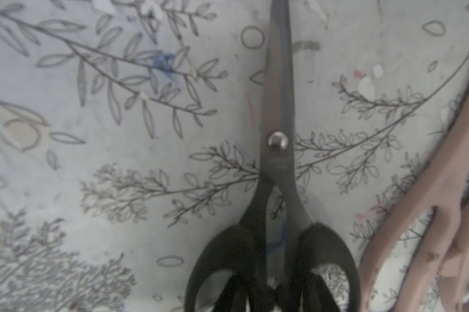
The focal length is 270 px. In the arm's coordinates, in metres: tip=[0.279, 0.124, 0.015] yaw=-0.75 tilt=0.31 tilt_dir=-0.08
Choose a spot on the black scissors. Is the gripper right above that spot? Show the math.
Black scissors: pixel (236, 253)
Where the gripper would land: (275, 289)
Error right in the image ≈ -0.014 m
Error up in the image ≈ 0.018 m
Image right, in the arm's axes = (cos(yaw), sin(yaw)) = (cos(-0.75), sin(-0.75)) = (0.732, -0.682)
Image up, in the arm's axes = (-sin(yaw), cos(yaw)) = (0.682, 0.732)
Move = error right × image right + error up × image up = -0.014 × (0.732, -0.682) + 0.018 × (0.682, 0.732) = (0.002, 0.023) m
Target = tip + move = (0.279, 0.124) + (0.002, 0.023) = (0.281, 0.147) m
Distance to move = √(0.002² + 0.023²) = 0.023 m
Lined up (within 0.02 m)? 0.023 ≥ 0.02, so no
